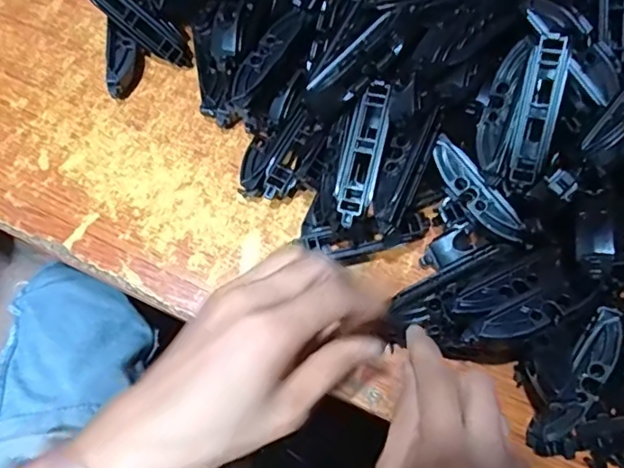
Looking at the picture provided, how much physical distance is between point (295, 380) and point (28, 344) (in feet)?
1.207

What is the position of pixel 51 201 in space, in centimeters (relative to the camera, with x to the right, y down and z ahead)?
(-16.0, -2.0, 33.7)

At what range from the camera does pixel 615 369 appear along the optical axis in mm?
271

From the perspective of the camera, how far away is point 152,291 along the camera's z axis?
31.8cm

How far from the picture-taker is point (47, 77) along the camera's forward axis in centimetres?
36.5

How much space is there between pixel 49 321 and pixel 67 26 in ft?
0.883

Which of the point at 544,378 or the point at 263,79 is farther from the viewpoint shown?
the point at 263,79

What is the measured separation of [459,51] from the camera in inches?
10.63

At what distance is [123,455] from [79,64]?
262 millimetres

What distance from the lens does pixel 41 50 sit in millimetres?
373

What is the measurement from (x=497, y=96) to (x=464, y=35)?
0.038 meters

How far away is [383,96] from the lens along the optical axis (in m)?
0.291

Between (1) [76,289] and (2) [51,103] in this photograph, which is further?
(1) [76,289]

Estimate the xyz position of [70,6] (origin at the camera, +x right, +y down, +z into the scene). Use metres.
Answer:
(-0.170, -0.160, 0.385)

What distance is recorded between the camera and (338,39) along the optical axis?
1.009 feet

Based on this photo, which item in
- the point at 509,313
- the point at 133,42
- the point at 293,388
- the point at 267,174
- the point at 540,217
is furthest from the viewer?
the point at 133,42

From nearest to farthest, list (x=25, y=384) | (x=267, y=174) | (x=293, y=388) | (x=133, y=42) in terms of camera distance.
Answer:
1. (x=293, y=388)
2. (x=267, y=174)
3. (x=133, y=42)
4. (x=25, y=384)

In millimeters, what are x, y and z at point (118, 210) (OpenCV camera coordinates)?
(-118, -15, 334)

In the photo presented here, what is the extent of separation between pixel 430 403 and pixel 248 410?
0.270 ft

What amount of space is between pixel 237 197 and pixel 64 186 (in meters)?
0.108

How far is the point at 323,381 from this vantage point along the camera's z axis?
0.243 meters

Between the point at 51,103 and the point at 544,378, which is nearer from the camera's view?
the point at 544,378

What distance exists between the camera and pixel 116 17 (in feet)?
1.147
